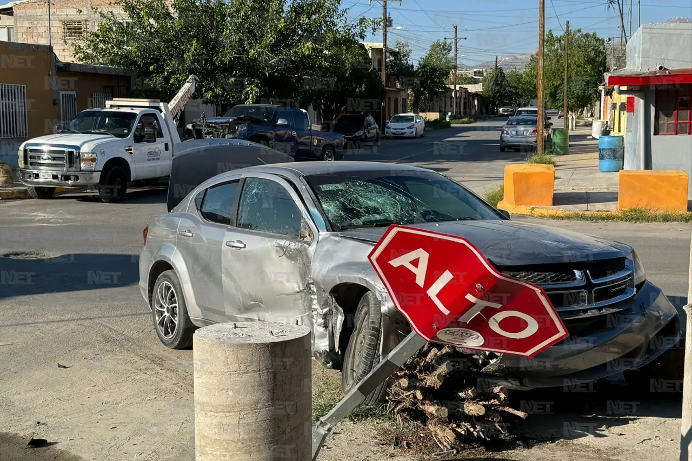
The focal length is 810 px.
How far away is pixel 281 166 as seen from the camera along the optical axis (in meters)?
6.21

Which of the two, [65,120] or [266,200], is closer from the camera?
[266,200]

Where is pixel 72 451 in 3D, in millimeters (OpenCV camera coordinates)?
(-1572, 1266, 4641)

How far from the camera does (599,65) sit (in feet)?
203

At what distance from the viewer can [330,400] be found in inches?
204

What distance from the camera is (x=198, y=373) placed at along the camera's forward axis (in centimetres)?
351

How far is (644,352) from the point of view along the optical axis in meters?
5.05

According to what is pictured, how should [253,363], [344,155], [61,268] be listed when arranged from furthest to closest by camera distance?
[344,155], [61,268], [253,363]

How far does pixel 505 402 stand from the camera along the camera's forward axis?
455 centimetres

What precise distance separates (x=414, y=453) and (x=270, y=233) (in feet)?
6.56

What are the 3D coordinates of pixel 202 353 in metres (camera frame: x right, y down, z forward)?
(-0.62, 0.53, 3.48)

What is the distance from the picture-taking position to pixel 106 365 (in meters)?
6.24

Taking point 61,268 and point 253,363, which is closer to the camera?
point 253,363

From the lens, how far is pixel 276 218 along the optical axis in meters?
5.84

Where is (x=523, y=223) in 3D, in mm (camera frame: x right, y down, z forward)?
(1294, -51, 5906)

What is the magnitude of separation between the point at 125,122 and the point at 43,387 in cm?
1303

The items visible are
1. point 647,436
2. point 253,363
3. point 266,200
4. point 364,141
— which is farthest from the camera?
point 364,141

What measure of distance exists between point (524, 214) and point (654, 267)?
5.74 meters

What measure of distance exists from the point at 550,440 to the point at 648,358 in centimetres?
93

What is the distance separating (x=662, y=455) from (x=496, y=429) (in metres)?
0.91

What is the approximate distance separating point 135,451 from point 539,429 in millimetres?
2381

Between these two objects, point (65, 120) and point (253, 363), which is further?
point (65, 120)

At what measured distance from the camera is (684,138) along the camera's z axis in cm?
2047
